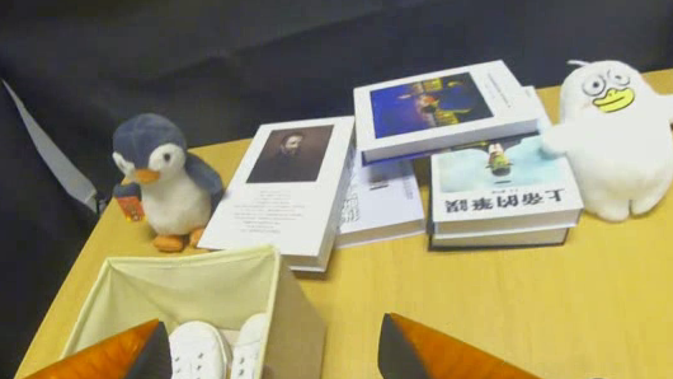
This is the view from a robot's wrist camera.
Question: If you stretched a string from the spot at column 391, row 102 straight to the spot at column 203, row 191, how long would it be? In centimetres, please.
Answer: ~31.2 centimetres

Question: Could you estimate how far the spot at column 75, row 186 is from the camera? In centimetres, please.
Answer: ~105.5 centimetres

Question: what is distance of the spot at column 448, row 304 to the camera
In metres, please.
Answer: ~0.440 metres

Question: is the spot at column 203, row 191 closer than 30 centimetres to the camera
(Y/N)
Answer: N

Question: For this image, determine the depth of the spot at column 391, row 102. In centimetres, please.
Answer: ~59.9 centimetres

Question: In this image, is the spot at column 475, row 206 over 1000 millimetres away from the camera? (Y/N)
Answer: N

